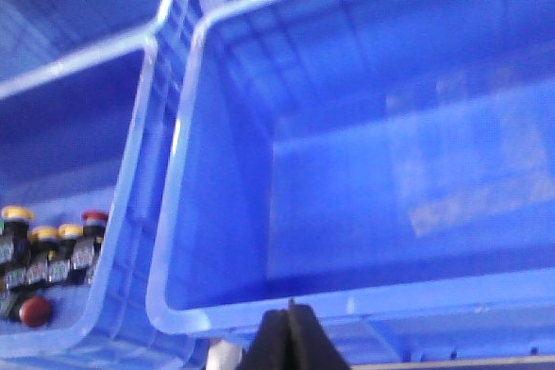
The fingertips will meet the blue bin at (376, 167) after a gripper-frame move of 9.7 cm to the right, 5.6 cm down and 39.1 cm forward.
